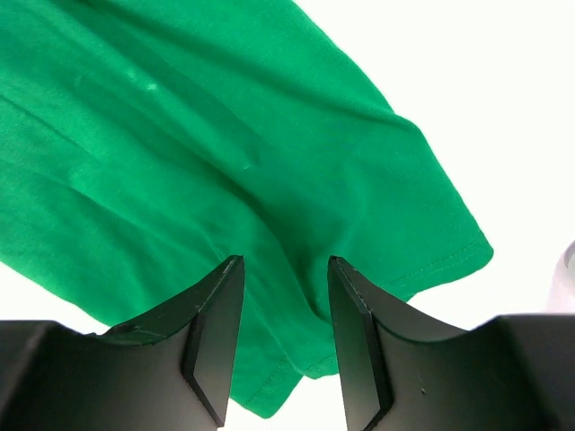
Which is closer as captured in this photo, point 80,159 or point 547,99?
point 80,159

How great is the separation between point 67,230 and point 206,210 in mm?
60

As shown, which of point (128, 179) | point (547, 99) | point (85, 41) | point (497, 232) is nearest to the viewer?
point (85, 41)

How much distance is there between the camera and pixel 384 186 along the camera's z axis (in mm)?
176

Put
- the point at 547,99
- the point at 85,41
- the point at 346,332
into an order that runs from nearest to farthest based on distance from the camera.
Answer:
1. the point at 346,332
2. the point at 85,41
3. the point at 547,99

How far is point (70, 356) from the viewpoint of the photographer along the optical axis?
37mm

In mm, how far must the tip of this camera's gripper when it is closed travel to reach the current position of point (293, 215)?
33

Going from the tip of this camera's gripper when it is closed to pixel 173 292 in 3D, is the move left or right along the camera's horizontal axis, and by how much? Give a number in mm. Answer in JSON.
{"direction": "left", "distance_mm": 57}

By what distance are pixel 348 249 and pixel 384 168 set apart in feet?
0.151

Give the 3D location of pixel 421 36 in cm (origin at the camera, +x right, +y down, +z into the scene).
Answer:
(6.3, -8.2, 16.2)

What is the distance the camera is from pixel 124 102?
14.0 centimetres

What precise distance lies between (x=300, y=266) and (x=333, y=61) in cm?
10.0

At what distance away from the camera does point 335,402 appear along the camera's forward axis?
26.0 centimetres

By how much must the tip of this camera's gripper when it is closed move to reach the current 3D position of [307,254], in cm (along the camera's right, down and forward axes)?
(1.2, 0.0, 3.5)

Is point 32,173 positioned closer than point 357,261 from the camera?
Yes

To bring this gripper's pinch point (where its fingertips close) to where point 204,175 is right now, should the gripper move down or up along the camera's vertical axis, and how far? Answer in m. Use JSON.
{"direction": "up", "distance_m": 0.038}

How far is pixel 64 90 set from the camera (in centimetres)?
12.8

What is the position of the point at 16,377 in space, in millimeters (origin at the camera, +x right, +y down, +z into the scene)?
(-23, 14, 31)

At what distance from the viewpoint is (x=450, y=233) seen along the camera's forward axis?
0.191 m

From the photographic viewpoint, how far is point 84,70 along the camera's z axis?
0.429ft

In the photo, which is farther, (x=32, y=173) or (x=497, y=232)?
(x=497, y=232)

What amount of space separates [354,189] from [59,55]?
5.20 inches

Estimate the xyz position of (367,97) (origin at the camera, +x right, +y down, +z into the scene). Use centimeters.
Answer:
(3.7, -5.2, 15.7)

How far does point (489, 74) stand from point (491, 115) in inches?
0.87

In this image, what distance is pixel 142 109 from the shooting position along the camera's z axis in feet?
0.466

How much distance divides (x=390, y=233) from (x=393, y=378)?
140 millimetres

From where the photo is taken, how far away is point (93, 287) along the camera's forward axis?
0.163 metres
